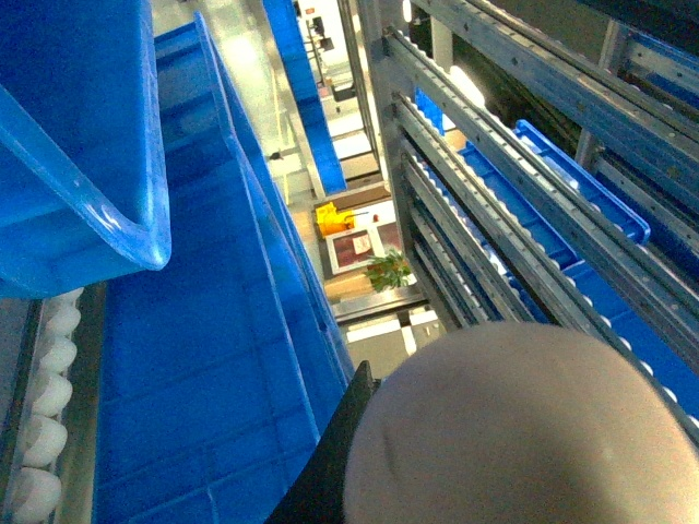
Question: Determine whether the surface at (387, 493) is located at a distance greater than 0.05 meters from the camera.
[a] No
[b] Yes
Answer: b

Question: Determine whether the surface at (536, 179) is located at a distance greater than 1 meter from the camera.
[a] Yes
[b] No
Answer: b

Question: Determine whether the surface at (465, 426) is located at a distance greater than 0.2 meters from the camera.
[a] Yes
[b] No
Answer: b

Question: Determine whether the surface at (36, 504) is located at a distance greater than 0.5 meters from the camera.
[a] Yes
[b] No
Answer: b

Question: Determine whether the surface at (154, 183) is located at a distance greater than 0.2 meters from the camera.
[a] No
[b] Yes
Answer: a

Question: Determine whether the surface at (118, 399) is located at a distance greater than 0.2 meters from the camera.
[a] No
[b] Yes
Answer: b

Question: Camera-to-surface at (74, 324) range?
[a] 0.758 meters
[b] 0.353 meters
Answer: b

